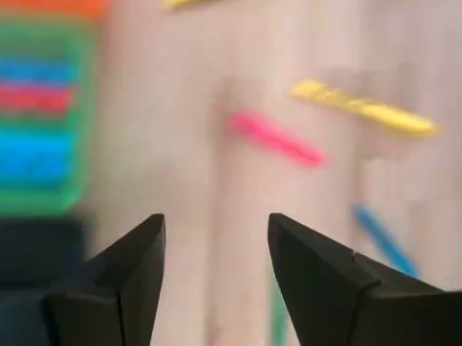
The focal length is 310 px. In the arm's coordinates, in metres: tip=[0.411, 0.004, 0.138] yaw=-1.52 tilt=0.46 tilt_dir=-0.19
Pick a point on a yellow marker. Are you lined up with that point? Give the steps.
Yellow marker: pixel (311, 90)
Spot straight below the gripper: (184, 216)
Offset right in the image ≈ 0.111 m
Offset up in the image ≈ 0.107 m
Image right, in the arm's axes = (cos(yaw), sin(yaw)) = (cos(-1.52), sin(-1.52)) = (0.051, -0.999)
Image up, in the arm's axes = (-sin(yaw), cos(yaw)) = (0.999, 0.051)
Move = offset right × image right + offset up × image up = 0.111 × (0.051, -0.999) + 0.107 × (0.999, 0.051) = (0.113, -0.105) m
Goal = tip + move = (0.411, 0.004) + (0.113, -0.105) = (0.524, -0.101) m
Distance to move = √(0.113² + (-0.105)²) = 0.154 m
Lined up (within 0.02 m)? 0.154 ≥ 0.02, so no
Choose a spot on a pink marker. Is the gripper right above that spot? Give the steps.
Pink marker: pixel (249, 123)
Spot straight below the gripper: (184, 216)
Offset right in the image ≈ 0.055 m
Offset up in the image ≈ 0.076 m
Image right, in the arm's axes = (cos(yaw), sin(yaw)) = (cos(-1.52), sin(-1.52)) = (0.051, -0.999)
Image up, in the arm's axes = (-sin(yaw), cos(yaw)) = (0.999, 0.051)
Move = offset right × image right + offset up × image up = 0.055 × (0.051, -0.999) + 0.076 × (0.999, 0.051) = (0.079, -0.051) m
Goal = tip + move = (0.411, 0.004) + (0.079, -0.051) = (0.490, -0.047) m
Distance to move = √(0.079² + (-0.051)²) = 0.094 m
Lined up (within 0.02 m)? 0.094 ≥ 0.02, so no
